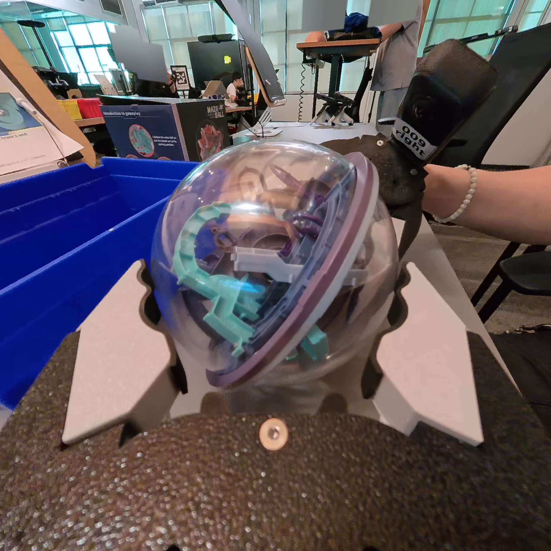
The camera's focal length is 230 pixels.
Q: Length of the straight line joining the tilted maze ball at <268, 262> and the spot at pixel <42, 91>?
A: 47.1 centimetres
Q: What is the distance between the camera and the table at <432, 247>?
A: 32.6 centimetres
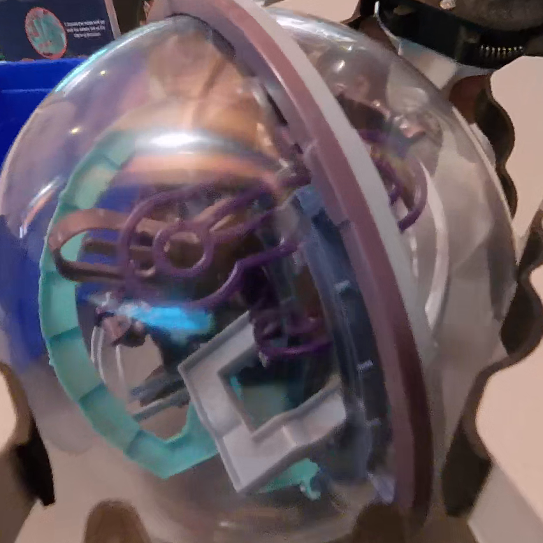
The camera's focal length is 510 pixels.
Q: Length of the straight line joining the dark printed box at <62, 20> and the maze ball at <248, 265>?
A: 54.3 centimetres
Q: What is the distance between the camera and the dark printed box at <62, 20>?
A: 52.2 centimetres
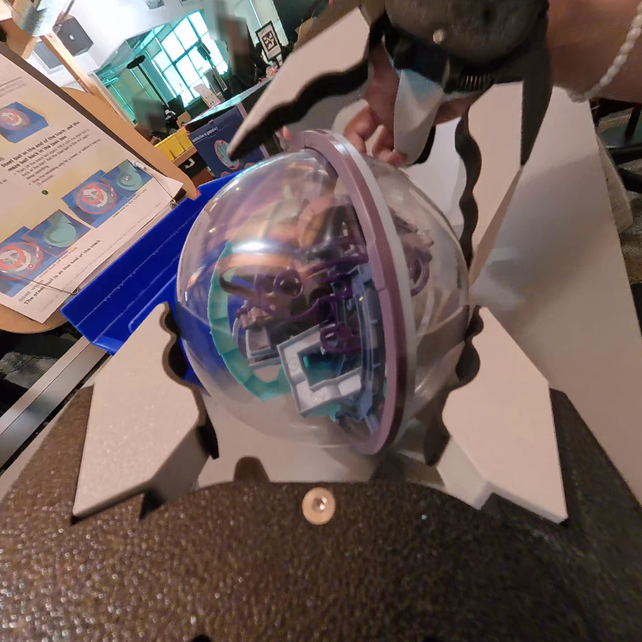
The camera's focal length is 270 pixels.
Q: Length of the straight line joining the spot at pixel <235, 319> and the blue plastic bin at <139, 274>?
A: 37.3 centimetres
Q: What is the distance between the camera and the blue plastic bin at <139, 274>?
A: 39.1 centimetres
